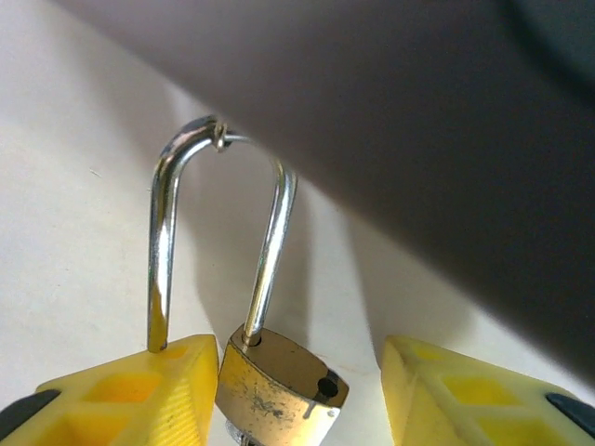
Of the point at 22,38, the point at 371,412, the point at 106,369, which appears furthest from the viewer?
the point at 22,38

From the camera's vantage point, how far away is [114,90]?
4.30 inches

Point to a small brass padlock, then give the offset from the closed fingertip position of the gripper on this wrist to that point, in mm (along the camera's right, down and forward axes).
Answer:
[279, 386], offset (-5, 3, -12)

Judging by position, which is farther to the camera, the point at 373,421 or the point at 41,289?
the point at 41,289

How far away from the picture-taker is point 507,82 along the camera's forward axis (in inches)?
3.13

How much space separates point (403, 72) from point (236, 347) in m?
0.077

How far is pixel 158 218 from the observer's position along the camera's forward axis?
0.246 ft

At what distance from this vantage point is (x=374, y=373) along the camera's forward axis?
0.311ft

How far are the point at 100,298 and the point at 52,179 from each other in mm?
42

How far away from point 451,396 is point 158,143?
0.096 m

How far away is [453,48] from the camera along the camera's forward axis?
0.082 m

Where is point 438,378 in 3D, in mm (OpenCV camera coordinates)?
(27, 30, 69)

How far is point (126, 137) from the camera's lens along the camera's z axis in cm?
10.9

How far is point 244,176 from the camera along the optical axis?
0.100 m

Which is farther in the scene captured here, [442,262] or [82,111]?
[82,111]

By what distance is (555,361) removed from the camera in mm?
83

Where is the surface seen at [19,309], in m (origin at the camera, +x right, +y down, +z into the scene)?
(-0.097, 0.031, 0.127)
